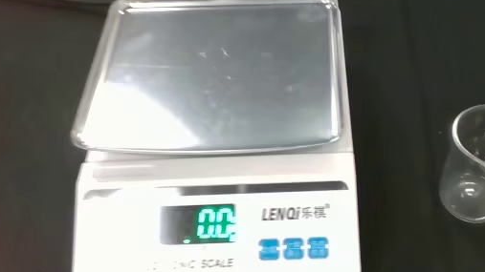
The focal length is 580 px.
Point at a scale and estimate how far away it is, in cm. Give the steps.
Position in the image: (216, 181)
Edges: (86, 149), (351, 139)
Apparent span = sqrt((351 - 86)**2 + (149 - 139)**2) = 265 px
Physical span ~ 17.9 cm
Distance = focal length * physical span / apparent span = 580 * 17.9 / 265 = 39.2 cm
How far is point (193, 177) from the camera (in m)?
0.396
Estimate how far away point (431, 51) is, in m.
0.535
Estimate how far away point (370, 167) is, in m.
0.457
